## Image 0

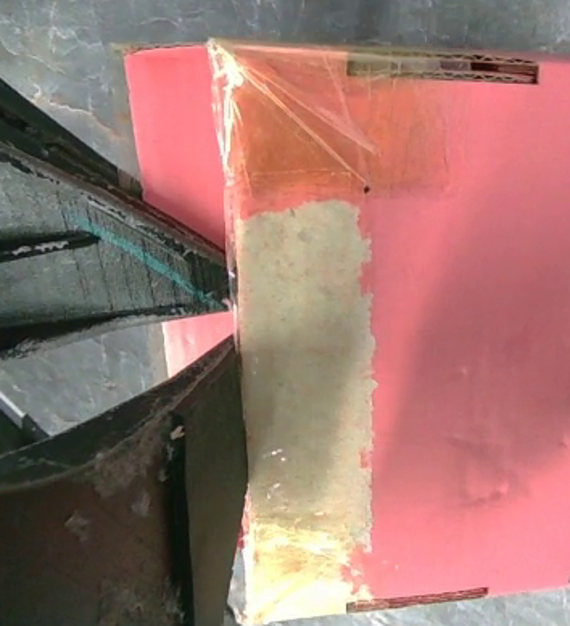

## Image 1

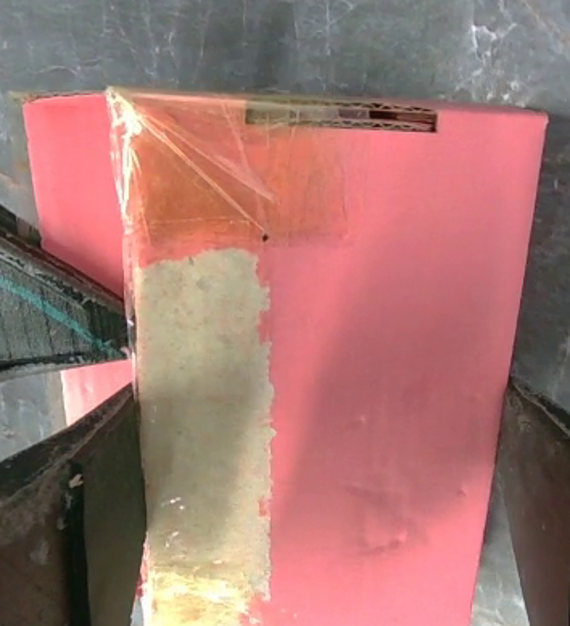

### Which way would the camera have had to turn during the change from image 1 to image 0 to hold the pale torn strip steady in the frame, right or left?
Right.

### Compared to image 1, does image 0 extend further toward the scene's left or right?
Left.

